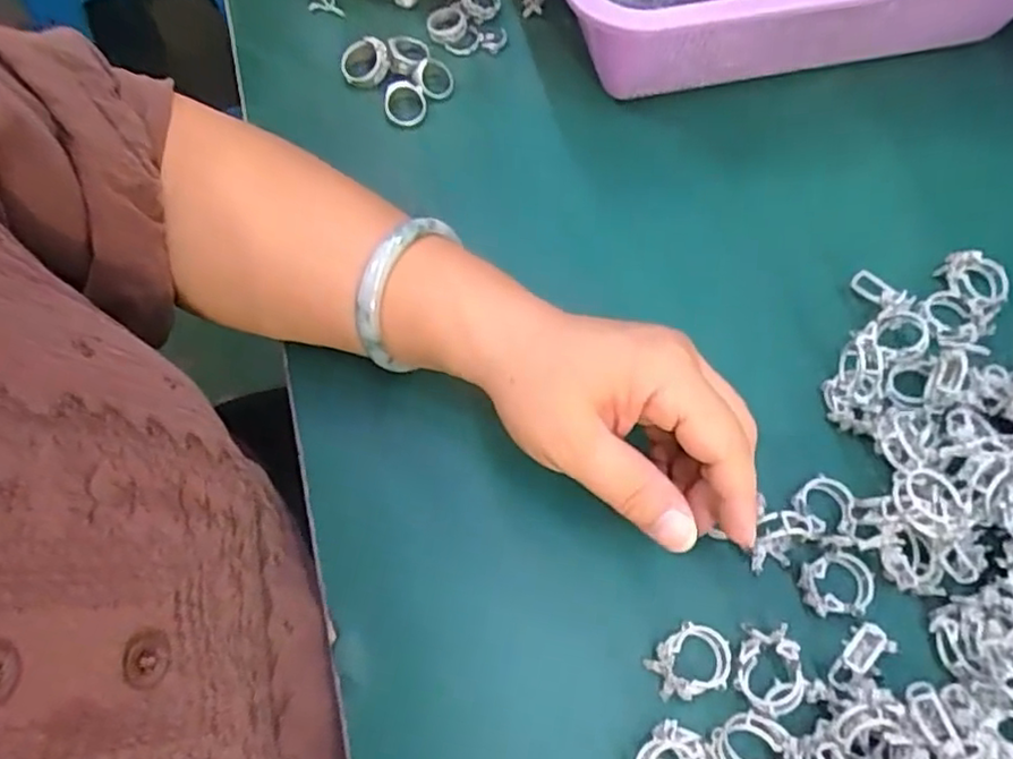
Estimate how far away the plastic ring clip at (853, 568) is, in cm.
30.4
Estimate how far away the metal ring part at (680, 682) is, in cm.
29.0
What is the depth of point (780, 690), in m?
0.281
